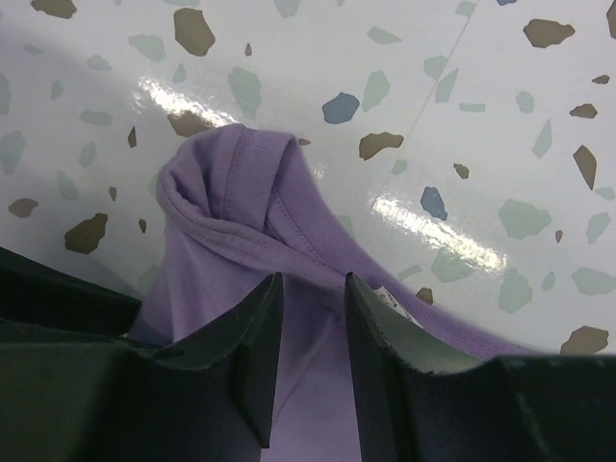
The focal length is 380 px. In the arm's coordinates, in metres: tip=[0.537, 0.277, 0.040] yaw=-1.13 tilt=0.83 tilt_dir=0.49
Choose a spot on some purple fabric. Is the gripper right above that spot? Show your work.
Purple fabric: at (248, 217)
Going straight down, the gripper lands at: (314, 276)
Error right in the image ~ -0.028 m
Error up in the image ~ 0.025 m
Image right, in the arm's axes = (cos(yaw), sin(yaw)) = (cos(-1.13), sin(-1.13)) = (0.427, -0.904)
Image up, in the arm's axes = (-sin(yaw), cos(yaw)) = (0.904, 0.427)
Move = error right * image right + error up * image up = -0.028 * (0.427, -0.904) + 0.025 * (0.904, 0.427) = (0.011, 0.036) m
New position = tip + move = (0.537, 0.277) + (0.011, 0.036) = (0.548, 0.313) m
Distance to move = sqrt(0.011**2 + 0.036**2) = 0.038 m
Lined up (within 0.02 m)? 0.038 >= 0.02, so no
